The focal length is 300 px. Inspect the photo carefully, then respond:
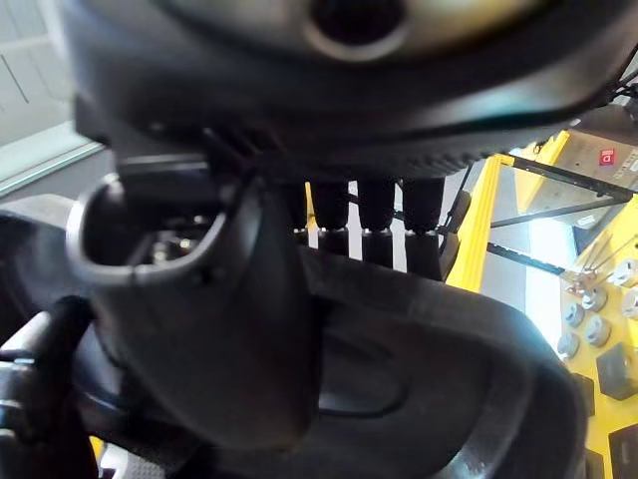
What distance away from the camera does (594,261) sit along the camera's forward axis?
1.049 metres

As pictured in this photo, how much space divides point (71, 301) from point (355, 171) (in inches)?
5.58

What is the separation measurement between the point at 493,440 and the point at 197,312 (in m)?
0.095

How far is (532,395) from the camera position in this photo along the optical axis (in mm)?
84

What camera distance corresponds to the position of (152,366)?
60 mm

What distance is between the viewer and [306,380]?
0.082 metres

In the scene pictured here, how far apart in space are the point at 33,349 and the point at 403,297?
4.95 inches

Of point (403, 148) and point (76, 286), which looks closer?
point (403, 148)

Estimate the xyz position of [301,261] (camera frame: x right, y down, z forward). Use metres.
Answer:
(-0.007, 0.004, 0.081)

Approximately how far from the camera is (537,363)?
0.275 feet

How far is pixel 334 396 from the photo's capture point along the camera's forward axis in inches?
3.73

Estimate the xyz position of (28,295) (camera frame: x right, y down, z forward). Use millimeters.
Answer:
(-154, 26, 153)

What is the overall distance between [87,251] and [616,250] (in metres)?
1.336

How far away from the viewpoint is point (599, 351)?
860mm

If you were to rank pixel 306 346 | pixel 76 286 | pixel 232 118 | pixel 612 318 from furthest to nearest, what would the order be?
1. pixel 612 318
2. pixel 76 286
3. pixel 306 346
4. pixel 232 118

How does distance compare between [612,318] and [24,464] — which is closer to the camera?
[24,464]

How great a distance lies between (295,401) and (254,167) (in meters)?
0.060

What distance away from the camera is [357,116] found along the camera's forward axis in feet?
0.170

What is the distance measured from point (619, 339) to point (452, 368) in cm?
107.2

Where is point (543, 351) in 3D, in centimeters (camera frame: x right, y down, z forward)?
(6.2, 3.0, 8.6)

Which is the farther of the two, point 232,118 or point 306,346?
point 306,346

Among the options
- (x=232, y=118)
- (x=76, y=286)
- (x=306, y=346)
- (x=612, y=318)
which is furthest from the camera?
(x=612, y=318)

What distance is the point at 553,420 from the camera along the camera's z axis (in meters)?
0.080
